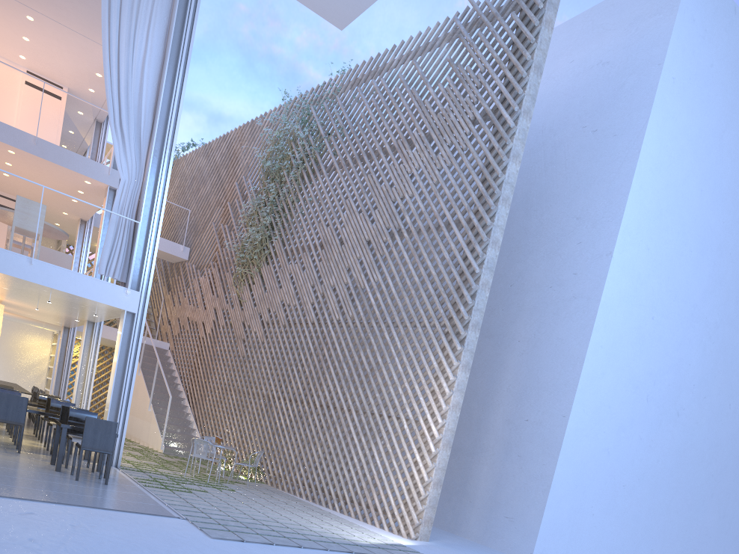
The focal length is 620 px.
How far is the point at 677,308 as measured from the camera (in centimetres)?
562

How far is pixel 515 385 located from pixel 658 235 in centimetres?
159

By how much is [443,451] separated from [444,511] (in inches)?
51.7

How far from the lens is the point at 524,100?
5.23 meters

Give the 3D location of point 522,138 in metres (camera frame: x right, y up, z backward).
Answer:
(1.11, 0.92, -5.22)

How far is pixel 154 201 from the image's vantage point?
534 centimetres

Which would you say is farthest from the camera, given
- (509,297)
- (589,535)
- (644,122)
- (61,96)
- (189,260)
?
(189,260)

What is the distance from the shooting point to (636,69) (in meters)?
5.73

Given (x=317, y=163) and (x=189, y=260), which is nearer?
(x=317, y=163)

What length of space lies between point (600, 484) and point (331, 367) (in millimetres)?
2630

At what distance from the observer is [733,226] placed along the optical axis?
606 cm

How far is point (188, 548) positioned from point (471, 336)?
287 centimetres

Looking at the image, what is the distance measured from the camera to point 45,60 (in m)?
7.70

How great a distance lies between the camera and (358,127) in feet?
22.0

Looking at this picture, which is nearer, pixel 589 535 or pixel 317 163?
pixel 589 535

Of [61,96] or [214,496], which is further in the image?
[61,96]

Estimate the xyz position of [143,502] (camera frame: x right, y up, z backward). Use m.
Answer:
(-1.35, -1.26, -3.46)

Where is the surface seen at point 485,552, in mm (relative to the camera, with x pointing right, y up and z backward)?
(943, -2096, -4572)

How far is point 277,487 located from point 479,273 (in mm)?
2888

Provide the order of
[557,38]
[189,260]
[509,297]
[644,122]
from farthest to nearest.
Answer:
[189,260]
[557,38]
[509,297]
[644,122]

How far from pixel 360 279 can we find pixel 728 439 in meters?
4.02

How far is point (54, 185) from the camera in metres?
7.41

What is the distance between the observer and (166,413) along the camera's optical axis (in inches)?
302
